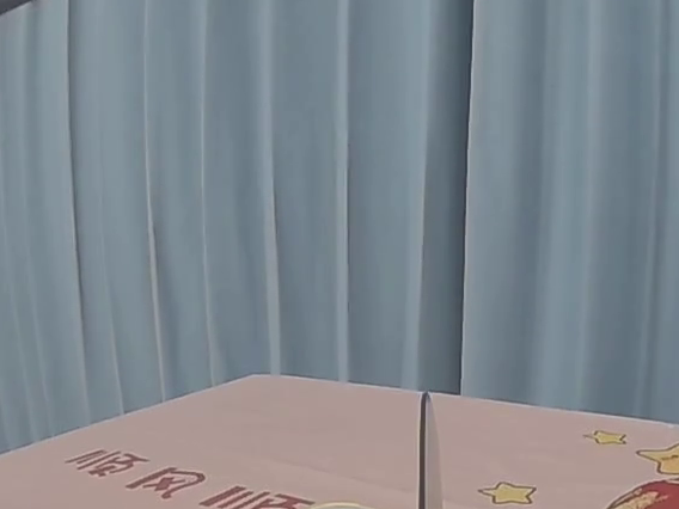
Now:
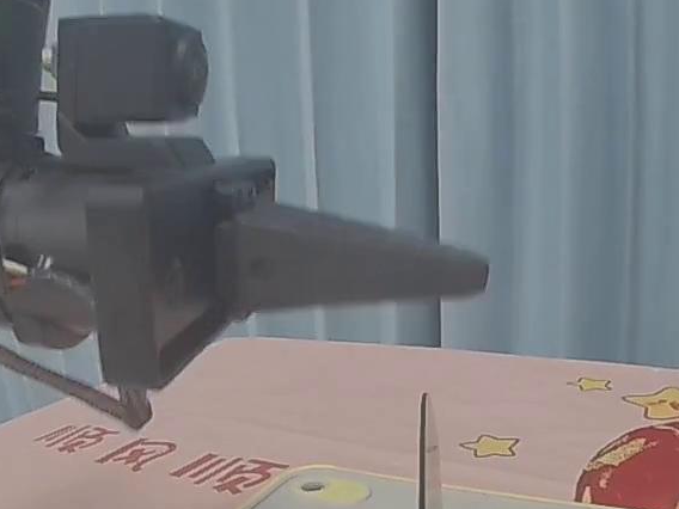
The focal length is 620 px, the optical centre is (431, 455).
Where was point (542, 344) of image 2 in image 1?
[559, 397]
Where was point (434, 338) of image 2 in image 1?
[454, 386]
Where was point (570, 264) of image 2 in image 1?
[590, 319]
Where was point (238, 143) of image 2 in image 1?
[272, 188]
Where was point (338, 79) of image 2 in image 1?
[373, 129]
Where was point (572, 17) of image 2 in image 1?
[600, 79]
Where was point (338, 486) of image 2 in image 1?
out of view
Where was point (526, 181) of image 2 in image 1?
[550, 236]
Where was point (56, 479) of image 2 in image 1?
[88, 501]
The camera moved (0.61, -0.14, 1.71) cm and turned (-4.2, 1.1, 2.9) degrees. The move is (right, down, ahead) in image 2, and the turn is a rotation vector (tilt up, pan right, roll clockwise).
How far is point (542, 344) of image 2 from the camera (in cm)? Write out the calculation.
Match in image 1: (559, 397)
Lens distortion: small
Corrected for the turn = (559, 397) rotated by (4.2, -1.1, -2.9) degrees = (544, 345)
Parallax in x = 544 - 542 = 2 px, too small to triangulate
Depth by eye ~ 107.0 cm
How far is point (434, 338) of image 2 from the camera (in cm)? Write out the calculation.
Match in image 1: (454, 386)
Lens distortion: small
Corrected for the turn = (454, 386) rotated by (4.2, -1.1, -2.9) degrees = (438, 339)
Parallax in x = 438 - 434 = 4 px, too small to triangulate
Depth by eye ~ 113.5 cm
